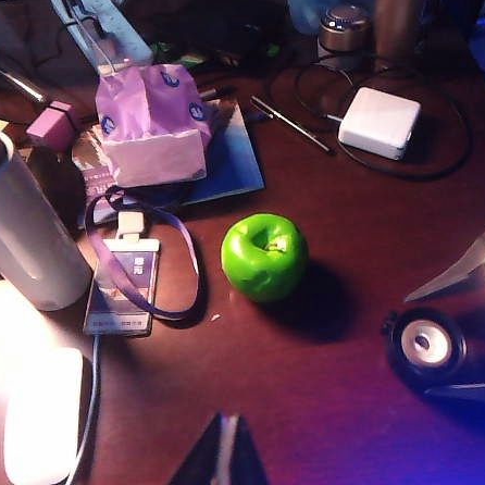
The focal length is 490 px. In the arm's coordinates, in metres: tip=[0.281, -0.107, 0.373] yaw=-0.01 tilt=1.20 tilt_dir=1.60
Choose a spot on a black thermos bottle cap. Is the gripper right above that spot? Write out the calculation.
Black thermos bottle cap: at (426, 344)
Spot straight below the gripper: below the image
Gap right in the image ≈ 0.110 m
Gap up in the image ≈ 0.158 m
Image right, in the arm's axes = (cos(yaw), sin(yaw)) = (cos(-0.01), sin(-0.01)) = (1.000, -0.010)
Image up, in the arm's axes = (-sin(yaw), cos(yaw)) = (0.010, 1.000)
Move = gap right × image right + gap up × image up = 0.110 × (1.000, -0.010) + 0.158 × (0.010, 1.000) = (0.112, 0.157) m
Goal = tip + move = (0.281, -0.107) + (0.112, 0.157) = (0.393, 0.050) m
Length of the move = √(0.112² + 0.157²) = 0.193 m
Lined up (within 0.02 m)? 0.193 ≥ 0.02, so no
